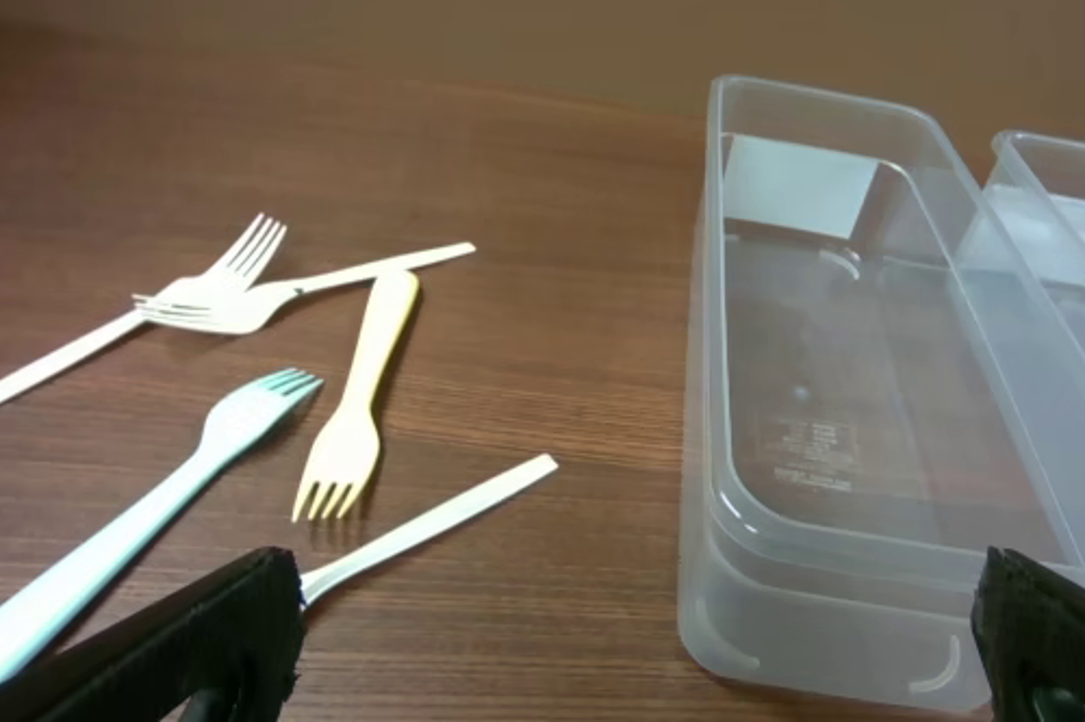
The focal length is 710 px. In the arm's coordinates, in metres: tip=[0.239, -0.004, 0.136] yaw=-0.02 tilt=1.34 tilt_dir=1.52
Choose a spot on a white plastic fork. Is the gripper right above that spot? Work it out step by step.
White plastic fork: at (24, 623)
Where the gripper would land: below the image
Offset right in the image ≈ -0.170 m
Offset up in the image ≈ 0.056 m
Image right, in the arm's axes = (cos(yaw), sin(yaw)) = (cos(-0.02), sin(-0.02)) = (1.000, -0.020)
Image up, in the arm's axes = (-sin(yaw), cos(yaw)) = (0.020, 1.000)
Move = offset right × image right + offset up × image up = -0.170 × (1.000, -0.020) + 0.056 × (0.020, 1.000) = (-0.169, 0.059) m
Goal = tip + move = (0.239, -0.004) + (-0.169, 0.059) = (0.070, 0.055) m
Distance to move = √((-0.169)² + 0.059²) = 0.179 m
Lined up (within 0.02 m)? 0.179 ≥ 0.02, so no
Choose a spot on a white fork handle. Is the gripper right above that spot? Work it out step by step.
White fork handle: at (98, 339)
Where the gripper would land: below the image
Offset right in the image ≈ -0.223 m
Offset up in the image ≈ 0.185 m
Image right, in the arm's axes = (cos(yaw), sin(yaw)) = (cos(-0.02), sin(-0.02)) = (1.000, -0.020)
Image up, in the arm's axes = (-sin(yaw), cos(yaw)) = (0.020, 1.000)
Move = offset right × image right + offset up × image up = -0.223 × (1.000, -0.020) + 0.185 × (0.020, 1.000) = (-0.219, 0.189) m
Goal = tip + move = (0.239, -0.004) + (-0.219, 0.189) = (0.020, 0.185) m
Distance to move = √((-0.219)² + 0.189²) = 0.289 m
Lined up (within 0.02 m)? 0.289 ≥ 0.02, so no
